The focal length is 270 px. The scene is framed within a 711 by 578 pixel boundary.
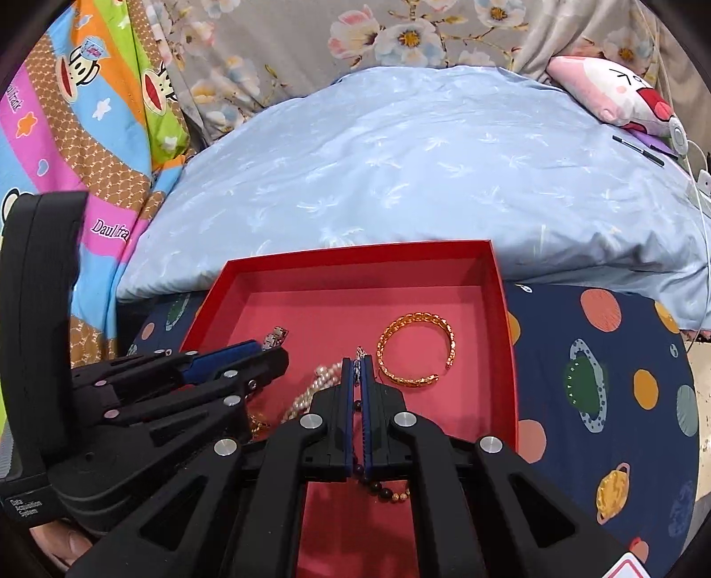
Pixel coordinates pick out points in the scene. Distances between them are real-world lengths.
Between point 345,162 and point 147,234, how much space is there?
0.41m

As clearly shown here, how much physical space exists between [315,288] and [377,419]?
0.18 metres

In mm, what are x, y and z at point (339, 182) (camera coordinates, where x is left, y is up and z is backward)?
(22, 142, -314)

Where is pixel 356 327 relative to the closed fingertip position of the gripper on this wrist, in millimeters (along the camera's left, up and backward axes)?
(2, 13, -93)

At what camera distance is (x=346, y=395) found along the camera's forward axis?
94 mm

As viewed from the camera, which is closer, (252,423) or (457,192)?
(252,423)

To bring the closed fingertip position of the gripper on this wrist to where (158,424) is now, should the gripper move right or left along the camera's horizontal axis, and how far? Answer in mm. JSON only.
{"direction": "left", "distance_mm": 69}

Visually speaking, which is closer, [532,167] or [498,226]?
[498,226]

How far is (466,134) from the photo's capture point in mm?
346

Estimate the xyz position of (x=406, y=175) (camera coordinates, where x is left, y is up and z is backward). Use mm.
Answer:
(-57, 141, -290)

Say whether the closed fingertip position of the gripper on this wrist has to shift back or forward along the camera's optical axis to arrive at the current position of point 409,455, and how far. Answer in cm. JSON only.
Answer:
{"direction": "back", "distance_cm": 6.0}

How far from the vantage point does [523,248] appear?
0.20 meters

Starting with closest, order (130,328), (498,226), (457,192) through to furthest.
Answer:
(498,226) < (457,192) < (130,328)

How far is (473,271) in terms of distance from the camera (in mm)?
204

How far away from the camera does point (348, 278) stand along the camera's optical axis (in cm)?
23.9

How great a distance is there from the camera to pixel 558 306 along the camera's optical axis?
0.18m

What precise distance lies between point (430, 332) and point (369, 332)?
48mm

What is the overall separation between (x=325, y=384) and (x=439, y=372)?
0.08 m

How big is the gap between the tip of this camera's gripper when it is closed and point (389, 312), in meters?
0.10

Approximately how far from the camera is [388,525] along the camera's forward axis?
0.12 m

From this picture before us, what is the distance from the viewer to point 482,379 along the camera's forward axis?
6.64 inches

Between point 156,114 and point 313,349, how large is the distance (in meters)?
0.92

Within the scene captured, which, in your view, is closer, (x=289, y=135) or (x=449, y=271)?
(x=449, y=271)

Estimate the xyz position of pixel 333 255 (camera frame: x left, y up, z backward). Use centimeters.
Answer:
(1.9, 3.5, -22.2)

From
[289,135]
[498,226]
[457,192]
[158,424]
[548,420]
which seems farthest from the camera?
[289,135]

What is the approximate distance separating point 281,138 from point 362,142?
9.88 inches

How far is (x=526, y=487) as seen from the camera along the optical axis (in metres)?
0.05
